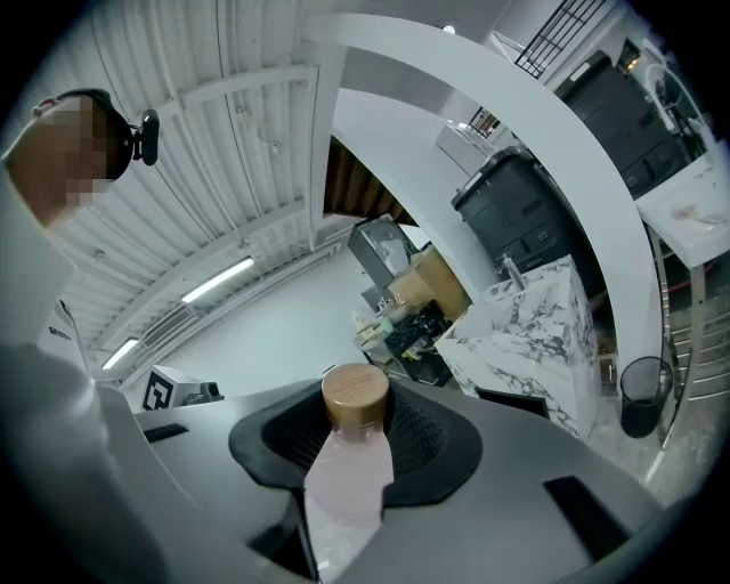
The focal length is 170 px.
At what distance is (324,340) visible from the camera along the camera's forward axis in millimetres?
3316

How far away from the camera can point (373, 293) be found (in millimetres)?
3453

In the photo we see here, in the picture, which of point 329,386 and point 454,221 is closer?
point 329,386

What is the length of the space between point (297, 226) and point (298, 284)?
1.256 m

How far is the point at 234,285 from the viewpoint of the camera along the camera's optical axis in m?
3.018

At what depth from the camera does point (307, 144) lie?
1.328m

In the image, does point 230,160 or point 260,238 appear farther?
point 260,238

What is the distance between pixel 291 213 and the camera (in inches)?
86.28

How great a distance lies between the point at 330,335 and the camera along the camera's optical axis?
3.375 meters

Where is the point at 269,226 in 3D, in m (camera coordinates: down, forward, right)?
(-0.914, 2.104, -1.273)

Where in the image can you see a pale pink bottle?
[346,485]

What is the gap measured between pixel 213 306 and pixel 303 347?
7.159 feet

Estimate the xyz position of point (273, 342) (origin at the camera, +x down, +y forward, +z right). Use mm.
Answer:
(957, 3062, -1741)

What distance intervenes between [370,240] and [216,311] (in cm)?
312.9

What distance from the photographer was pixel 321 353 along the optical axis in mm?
3229

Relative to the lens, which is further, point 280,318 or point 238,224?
point 280,318

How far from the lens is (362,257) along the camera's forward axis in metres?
2.345

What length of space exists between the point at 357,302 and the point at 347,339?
32.09 inches
